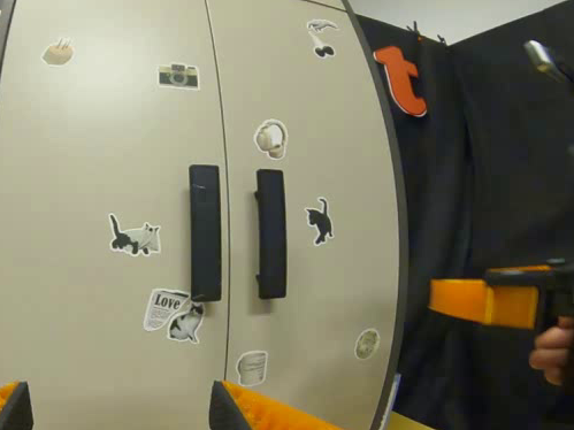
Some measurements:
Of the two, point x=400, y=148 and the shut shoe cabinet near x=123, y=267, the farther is point x=400, y=148.
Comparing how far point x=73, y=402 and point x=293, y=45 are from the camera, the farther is point x=293, y=45.
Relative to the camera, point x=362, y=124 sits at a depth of 0.500 meters.
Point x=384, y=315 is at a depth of 0.494 meters.
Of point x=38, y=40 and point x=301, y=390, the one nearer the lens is point x=38, y=40.
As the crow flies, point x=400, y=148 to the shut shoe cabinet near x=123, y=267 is 0.864 meters.
